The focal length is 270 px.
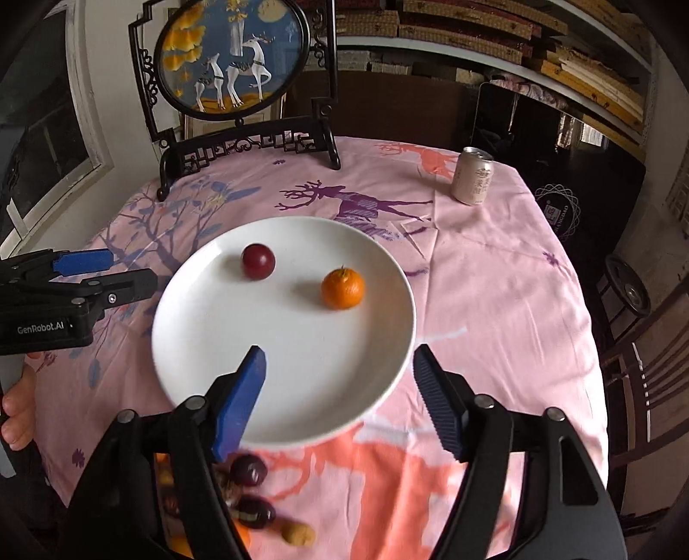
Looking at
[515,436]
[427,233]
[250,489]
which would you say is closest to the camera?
[515,436]

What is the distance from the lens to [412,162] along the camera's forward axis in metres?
0.506

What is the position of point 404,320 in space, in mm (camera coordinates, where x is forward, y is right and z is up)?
(226, 52, -35)

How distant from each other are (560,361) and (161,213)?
0.648 meters

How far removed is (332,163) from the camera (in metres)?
0.483

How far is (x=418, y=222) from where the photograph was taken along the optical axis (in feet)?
1.179

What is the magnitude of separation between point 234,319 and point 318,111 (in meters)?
0.430

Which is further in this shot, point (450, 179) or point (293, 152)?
point (293, 152)

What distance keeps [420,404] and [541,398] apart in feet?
0.420

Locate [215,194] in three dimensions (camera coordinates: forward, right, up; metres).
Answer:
(0.420, -0.231, 0.153)

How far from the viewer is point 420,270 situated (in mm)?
302

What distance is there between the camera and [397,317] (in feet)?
0.768

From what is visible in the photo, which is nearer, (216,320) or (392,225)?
(216,320)

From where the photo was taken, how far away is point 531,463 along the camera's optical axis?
0.051m

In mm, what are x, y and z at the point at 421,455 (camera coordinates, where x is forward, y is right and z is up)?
(172, 62, -140)

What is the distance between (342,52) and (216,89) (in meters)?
0.841

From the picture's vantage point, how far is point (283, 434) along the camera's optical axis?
0.555 ft

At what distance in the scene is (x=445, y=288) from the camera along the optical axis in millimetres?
284

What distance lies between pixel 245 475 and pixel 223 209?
37.4cm

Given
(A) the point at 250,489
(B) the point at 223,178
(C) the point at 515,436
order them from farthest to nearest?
(B) the point at 223,178 > (A) the point at 250,489 > (C) the point at 515,436

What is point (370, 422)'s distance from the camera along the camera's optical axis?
0.195m

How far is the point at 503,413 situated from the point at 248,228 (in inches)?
12.26

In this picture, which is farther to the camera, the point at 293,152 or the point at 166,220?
the point at 293,152
